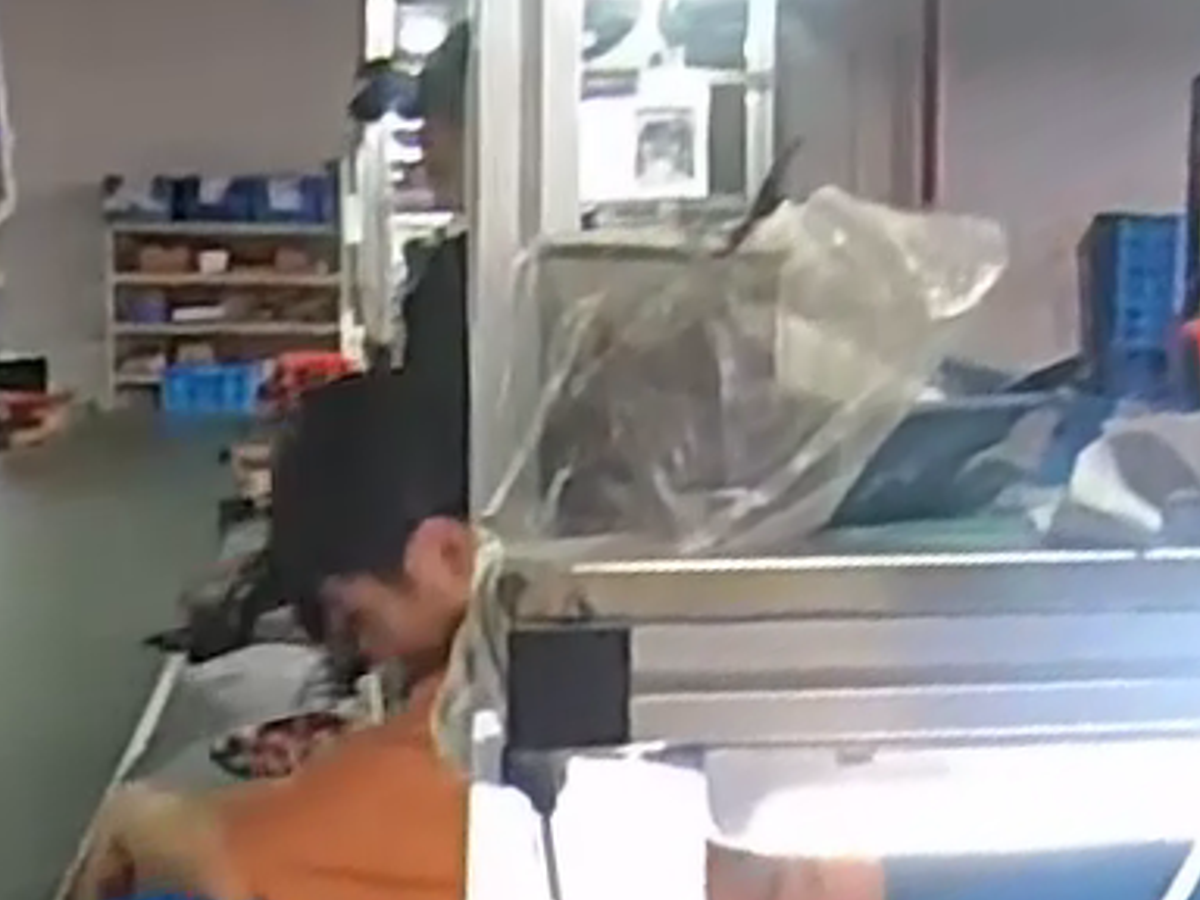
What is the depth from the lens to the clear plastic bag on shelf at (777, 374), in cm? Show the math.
Edge pixels: (519, 269), (1005, 269)
Actual size across the view ≈ 16.2 cm
Apparent size = 1005 − 519 = 486 px
Focal length ≈ 2000 px
Distance from the camera = focal length × actual size / apparent size = 2000 × 16.2 / 486 = 66.7 cm
